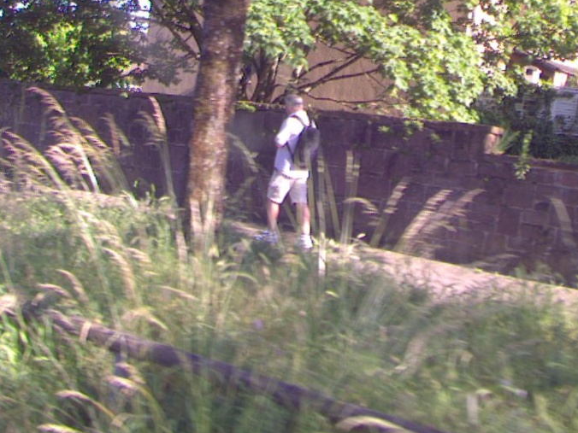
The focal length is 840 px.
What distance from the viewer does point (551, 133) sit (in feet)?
59.2

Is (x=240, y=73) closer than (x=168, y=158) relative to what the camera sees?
Yes

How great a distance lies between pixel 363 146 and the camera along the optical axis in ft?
33.8

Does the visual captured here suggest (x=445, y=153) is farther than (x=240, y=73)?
Yes

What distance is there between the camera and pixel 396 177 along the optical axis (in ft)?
33.1

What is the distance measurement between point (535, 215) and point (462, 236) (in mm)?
895

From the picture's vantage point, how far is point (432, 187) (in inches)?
386

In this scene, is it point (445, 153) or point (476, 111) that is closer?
point (445, 153)

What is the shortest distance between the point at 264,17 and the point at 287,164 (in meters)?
1.76

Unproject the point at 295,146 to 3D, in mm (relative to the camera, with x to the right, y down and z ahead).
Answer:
(81, -785, 9673)

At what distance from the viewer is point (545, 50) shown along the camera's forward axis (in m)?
15.5

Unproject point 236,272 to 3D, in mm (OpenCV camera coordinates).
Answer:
(-359, 376, 6047)

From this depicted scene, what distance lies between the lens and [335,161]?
416 inches

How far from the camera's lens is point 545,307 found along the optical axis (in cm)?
553

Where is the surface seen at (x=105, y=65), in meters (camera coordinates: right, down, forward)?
(-4.26, -3.42, 19.76)

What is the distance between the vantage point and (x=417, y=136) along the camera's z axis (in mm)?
9874

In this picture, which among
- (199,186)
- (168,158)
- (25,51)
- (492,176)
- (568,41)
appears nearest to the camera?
(199,186)

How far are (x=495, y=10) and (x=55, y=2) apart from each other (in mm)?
9240

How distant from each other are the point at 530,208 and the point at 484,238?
618 millimetres

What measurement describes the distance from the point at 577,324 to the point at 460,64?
25.1 feet

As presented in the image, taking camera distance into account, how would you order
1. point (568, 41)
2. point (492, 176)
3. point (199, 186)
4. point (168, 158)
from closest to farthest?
point (199, 186), point (492, 176), point (168, 158), point (568, 41)

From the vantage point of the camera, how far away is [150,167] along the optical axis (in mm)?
12338

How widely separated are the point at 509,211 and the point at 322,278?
468 centimetres
